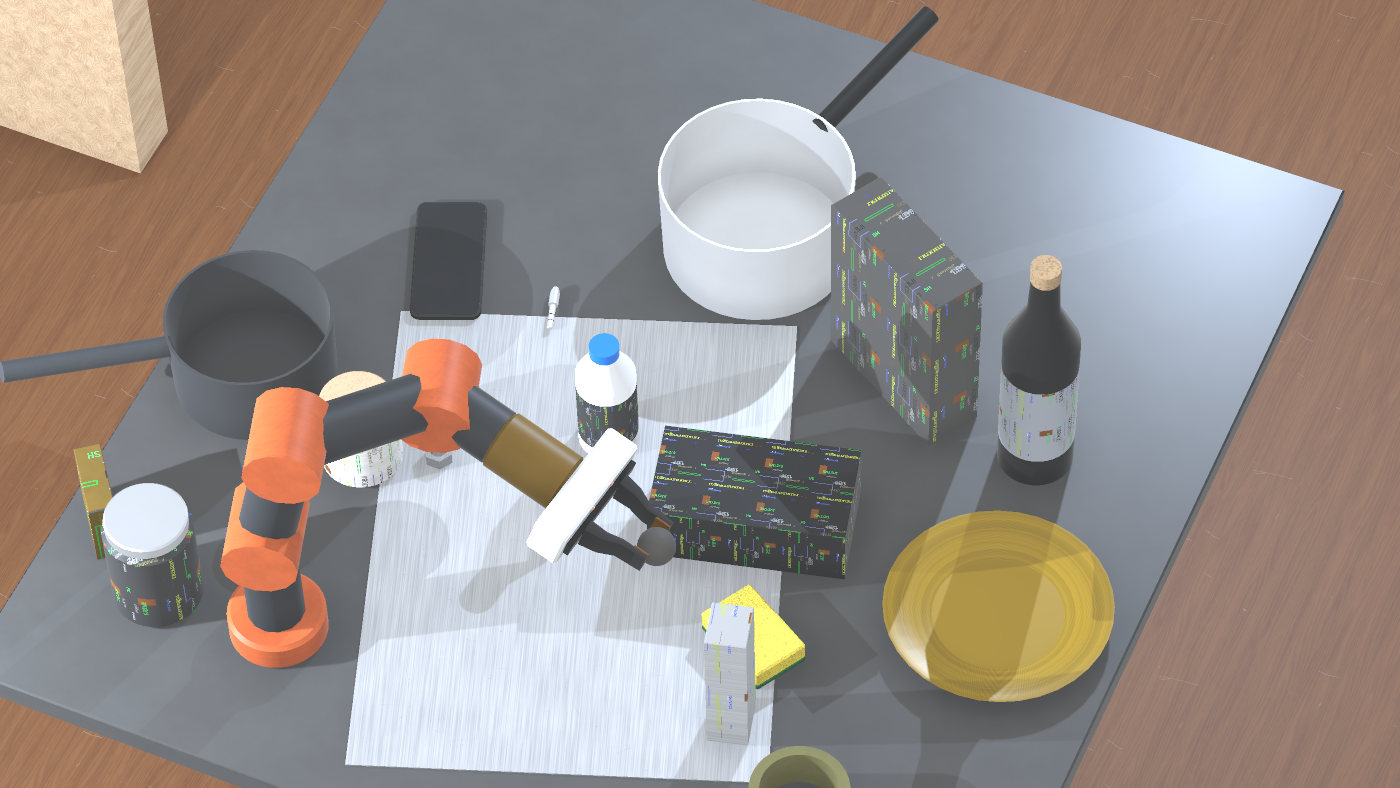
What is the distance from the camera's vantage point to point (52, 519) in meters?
5.81

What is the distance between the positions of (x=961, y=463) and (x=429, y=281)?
58.3cm

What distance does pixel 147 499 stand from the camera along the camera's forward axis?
4907mm

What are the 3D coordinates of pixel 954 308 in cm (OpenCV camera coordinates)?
(24.6, -8.3, 493.5)

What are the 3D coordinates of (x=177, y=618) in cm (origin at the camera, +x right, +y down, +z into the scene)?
(-50.8, 21.8, 496.6)

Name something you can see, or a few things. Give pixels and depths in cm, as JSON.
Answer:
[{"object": "ball", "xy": [657, 545], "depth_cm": 477.7}, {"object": "box", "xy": [730, 673], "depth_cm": 478.3}]

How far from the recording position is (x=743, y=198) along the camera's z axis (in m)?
5.28

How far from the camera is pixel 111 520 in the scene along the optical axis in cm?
489.3

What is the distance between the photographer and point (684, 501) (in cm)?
496.6

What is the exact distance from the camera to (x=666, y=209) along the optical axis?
16.847ft

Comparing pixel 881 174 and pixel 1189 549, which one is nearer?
pixel 881 174

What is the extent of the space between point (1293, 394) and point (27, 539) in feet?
4.79

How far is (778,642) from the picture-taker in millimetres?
4918

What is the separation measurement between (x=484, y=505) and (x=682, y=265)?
0.33 m

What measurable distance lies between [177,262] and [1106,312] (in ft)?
4.38

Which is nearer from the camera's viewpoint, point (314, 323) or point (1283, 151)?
point (314, 323)

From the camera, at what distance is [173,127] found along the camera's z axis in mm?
6159

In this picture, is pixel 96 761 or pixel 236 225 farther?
pixel 236 225
